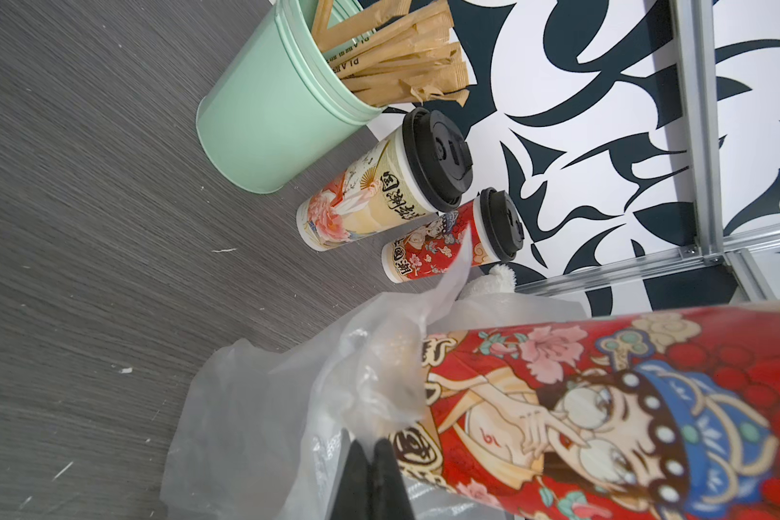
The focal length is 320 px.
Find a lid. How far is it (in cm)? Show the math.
Location: (498, 211)
Edge pixels: (488, 188), (514, 257)
Apparent size = sqrt((514 - 488)**2 + (257 - 188)**2) = 74 px
True size ~ 8.2 cm
Distance from the camera = focal length * true size / apparent size = 320 * 8.2 / 74 = 35.5 cm
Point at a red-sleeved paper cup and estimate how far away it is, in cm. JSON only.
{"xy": [630, 429], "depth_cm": 7.6}
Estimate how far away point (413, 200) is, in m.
0.274
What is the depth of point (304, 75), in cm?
21.9
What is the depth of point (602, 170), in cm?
58.2
